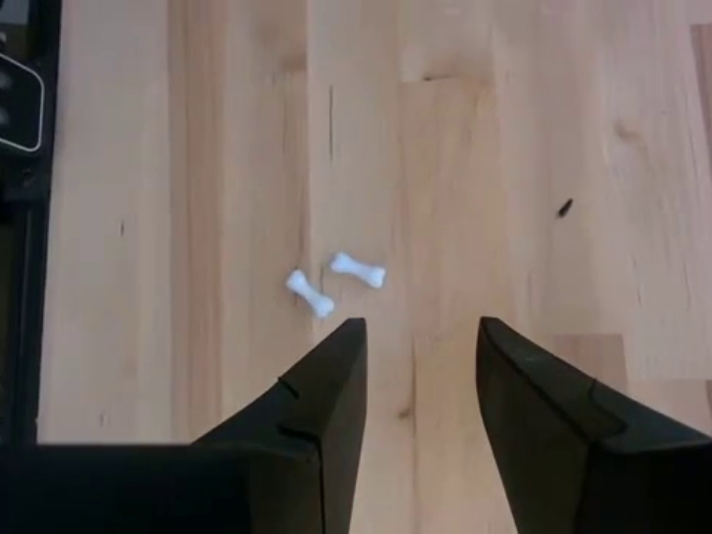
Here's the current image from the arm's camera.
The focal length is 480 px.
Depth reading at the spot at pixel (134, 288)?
about 0.243 m

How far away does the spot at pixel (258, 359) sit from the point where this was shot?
about 0.225 m

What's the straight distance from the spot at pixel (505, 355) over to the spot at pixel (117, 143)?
about 0.241 m

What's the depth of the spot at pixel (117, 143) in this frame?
about 0.256 m

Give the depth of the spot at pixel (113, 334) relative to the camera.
about 0.242 m

